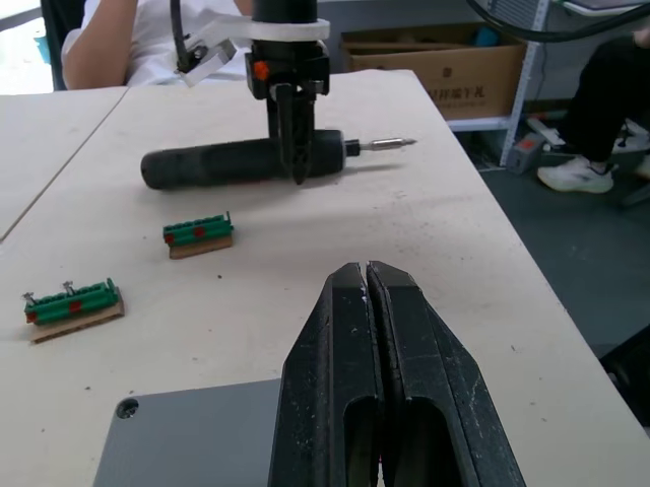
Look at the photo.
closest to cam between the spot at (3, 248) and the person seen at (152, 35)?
the spot at (3, 248)

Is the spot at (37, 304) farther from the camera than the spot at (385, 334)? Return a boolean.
true

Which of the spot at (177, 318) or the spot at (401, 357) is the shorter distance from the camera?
the spot at (401, 357)

